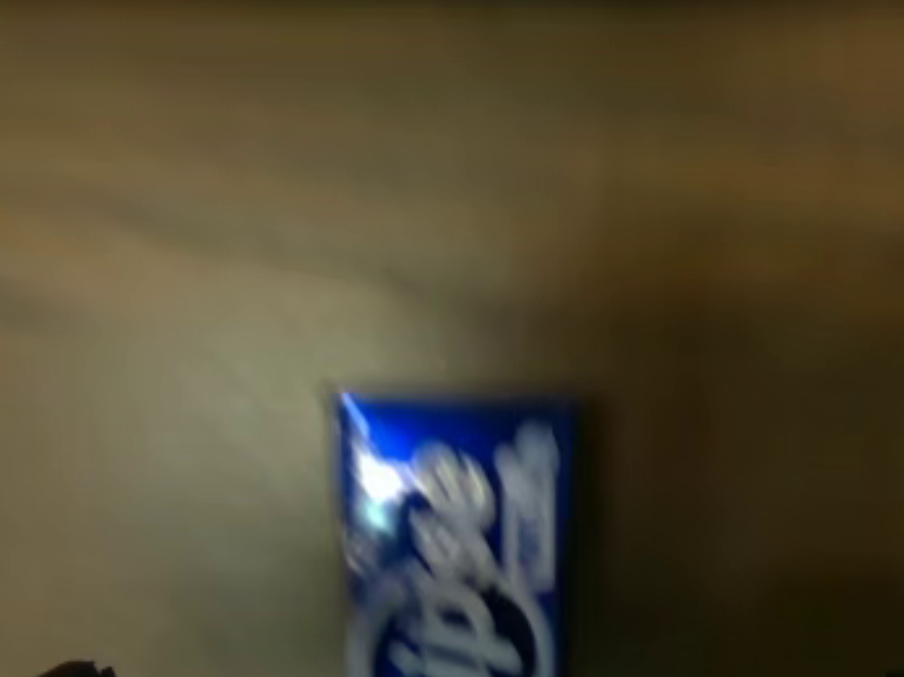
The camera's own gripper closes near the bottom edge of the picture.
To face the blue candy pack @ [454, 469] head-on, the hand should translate 0.9 cm left and 0.4 cm up.
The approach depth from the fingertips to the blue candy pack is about 3.7 cm.
